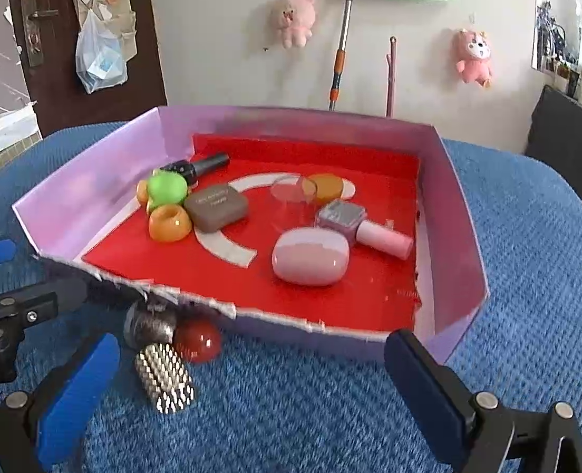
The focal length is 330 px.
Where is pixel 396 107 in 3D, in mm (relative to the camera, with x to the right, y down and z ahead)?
(475, -562, 1295)

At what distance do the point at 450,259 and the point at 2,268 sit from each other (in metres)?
0.386

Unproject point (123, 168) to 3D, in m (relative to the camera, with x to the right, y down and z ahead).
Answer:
(-0.180, -0.075, 0.311)

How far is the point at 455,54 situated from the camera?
1.083 m

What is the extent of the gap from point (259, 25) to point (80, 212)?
127.6cm

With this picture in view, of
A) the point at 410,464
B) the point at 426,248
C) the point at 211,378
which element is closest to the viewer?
the point at 410,464

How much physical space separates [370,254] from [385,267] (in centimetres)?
1.7

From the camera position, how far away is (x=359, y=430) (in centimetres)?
14.3

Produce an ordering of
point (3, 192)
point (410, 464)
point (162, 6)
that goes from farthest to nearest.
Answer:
point (162, 6) → point (3, 192) → point (410, 464)

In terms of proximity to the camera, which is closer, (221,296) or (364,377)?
(364,377)

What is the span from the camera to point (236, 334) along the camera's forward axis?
0.188 meters

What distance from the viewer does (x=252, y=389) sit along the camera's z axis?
16.2cm

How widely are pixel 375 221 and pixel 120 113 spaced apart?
1.252 metres

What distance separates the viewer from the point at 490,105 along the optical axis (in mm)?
1175

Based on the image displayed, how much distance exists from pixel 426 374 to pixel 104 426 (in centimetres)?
16.4

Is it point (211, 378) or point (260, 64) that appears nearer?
point (211, 378)

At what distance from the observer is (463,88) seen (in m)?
1.167

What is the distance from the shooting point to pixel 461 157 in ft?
1.283

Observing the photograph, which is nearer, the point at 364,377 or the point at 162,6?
the point at 364,377

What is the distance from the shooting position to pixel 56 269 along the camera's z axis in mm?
205

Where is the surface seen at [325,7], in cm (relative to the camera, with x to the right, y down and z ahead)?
(17.0, -93.3, 108.2)

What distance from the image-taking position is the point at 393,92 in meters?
1.144

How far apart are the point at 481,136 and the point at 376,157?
131.1 cm
